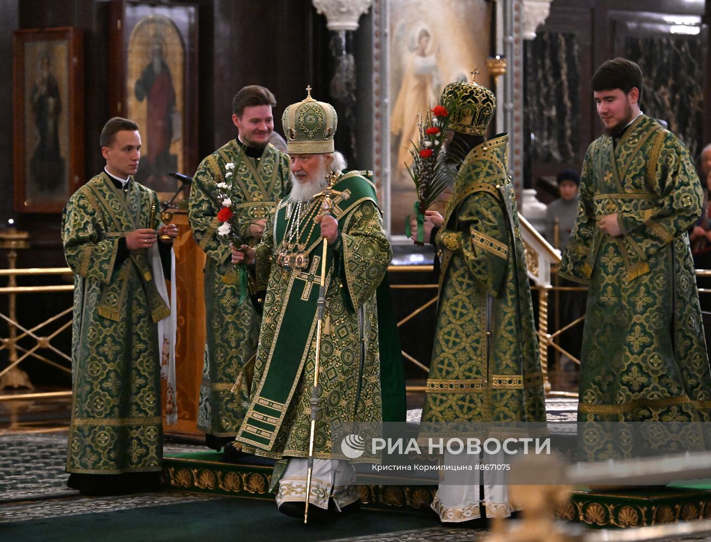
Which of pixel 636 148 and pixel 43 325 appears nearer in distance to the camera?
pixel 636 148

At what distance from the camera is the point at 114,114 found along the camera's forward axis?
845 inches

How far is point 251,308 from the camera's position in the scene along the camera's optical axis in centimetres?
1335

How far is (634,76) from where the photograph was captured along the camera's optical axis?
11.0 metres

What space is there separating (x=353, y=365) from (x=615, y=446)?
116 cm

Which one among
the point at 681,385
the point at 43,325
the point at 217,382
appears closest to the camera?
the point at 681,385

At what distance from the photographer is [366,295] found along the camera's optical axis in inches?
431

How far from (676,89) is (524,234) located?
9.45 metres

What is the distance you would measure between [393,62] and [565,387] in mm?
3591

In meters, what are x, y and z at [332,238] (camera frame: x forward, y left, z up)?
(10.76, 0.10, 0.13)

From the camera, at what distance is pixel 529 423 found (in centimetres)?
1085

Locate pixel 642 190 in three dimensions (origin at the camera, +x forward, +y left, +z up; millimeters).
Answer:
(10961, -1219, 342)

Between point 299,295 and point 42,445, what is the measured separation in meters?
5.06

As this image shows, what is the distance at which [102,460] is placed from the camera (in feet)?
40.9

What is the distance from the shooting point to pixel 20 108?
21.7 m

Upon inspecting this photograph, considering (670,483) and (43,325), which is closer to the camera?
(670,483)

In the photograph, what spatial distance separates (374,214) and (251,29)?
11898 millimetres

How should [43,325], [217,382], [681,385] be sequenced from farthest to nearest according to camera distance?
1. [43,325]
2. [217,382]
3. [681,385]

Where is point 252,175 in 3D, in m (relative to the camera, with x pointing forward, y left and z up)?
(13.48, 0.54, 0.50)

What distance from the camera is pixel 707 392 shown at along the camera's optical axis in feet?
36.4

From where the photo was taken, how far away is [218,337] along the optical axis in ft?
44.2

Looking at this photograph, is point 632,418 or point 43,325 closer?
point 632,418

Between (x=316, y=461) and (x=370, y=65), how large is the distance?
37.4ft
